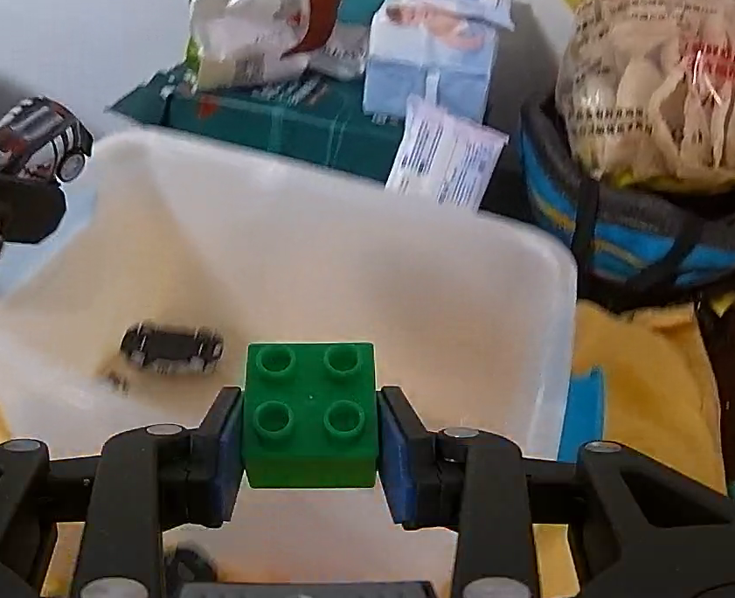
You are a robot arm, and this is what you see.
greater camera distance (point column 381, row 43, point column 641, row 390):
point column 381, row 43
true distance point column 121, row 104 to point column 437, row 17:
31.8 cm
measured depth of point column 86, row 155:
18.8 cm
farther item, point column 137, row 170 vs point column 121, row 104:
point column 121, row 104
point column 273, row 96 range from camera:
55.2 cm
point column 437, row 17 depth estimate:
48.6 cm
3D dist point column 86, row 155 to point column 381, row 43:
36.0 cm
